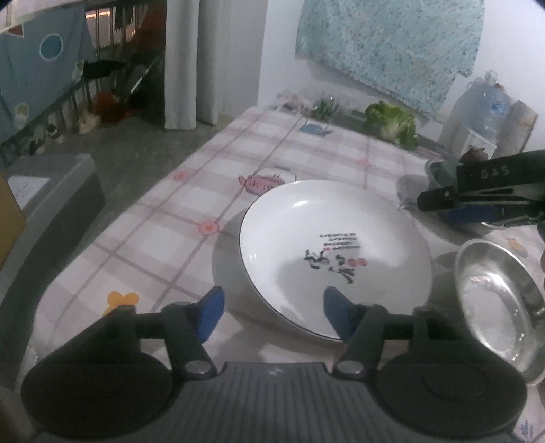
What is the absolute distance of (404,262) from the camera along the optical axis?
21.7 cm

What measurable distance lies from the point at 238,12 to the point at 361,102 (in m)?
1.18

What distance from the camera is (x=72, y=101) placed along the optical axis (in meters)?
1.52

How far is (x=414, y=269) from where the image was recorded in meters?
0.20

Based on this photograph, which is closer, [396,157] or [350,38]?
[396,157]

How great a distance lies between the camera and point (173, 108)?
140.6 centimetres

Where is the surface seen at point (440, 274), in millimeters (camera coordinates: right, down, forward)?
(194, 59, 249)

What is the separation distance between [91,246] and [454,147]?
223.3cm

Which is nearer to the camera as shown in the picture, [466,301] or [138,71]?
[466,301]

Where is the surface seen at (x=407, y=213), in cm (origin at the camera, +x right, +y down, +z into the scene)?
(18.6, -1.2, 32.3)

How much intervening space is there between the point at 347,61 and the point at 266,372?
2139 mm

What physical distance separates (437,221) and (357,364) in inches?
13.45

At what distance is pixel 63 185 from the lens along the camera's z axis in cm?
43.2

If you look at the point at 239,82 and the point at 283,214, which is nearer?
the point at 283,214

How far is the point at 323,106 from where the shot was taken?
5.855ft

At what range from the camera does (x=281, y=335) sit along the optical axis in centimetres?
18.9

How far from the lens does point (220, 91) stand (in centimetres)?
149.2

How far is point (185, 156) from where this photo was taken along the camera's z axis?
1.29m

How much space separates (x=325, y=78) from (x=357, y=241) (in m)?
2.03

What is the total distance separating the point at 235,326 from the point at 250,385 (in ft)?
0.48

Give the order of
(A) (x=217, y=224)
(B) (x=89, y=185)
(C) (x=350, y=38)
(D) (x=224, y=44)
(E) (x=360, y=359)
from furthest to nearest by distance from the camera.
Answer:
(C) (x=350, y=38) → (D) (x=224, y=44) → (B) (x=89, y=185) → (A) (x=217, y=224) → (E) (x=360, y=359)

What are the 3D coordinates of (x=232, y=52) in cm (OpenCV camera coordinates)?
(-26.1, -109.5, 140.2)

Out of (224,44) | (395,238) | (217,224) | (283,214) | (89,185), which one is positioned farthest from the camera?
(224,44)
